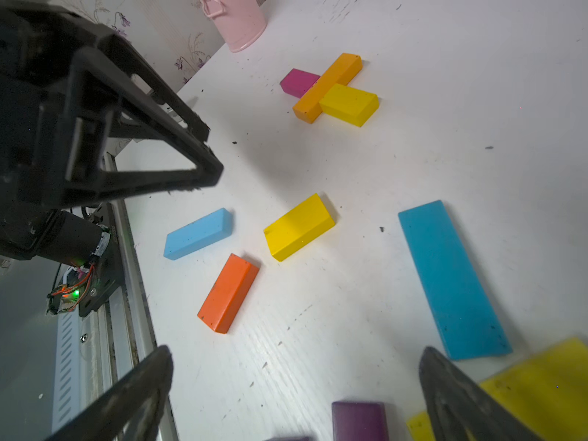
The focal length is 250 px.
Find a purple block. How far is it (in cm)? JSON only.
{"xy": [359, 420], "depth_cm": 13.8}
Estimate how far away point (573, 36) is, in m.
0.195
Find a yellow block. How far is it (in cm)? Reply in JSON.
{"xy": [562, 385], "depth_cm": 11.0}
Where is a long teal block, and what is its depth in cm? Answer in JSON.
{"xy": [451, 279], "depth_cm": 14.8}
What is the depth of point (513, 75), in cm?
20.2
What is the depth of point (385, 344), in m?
0.159
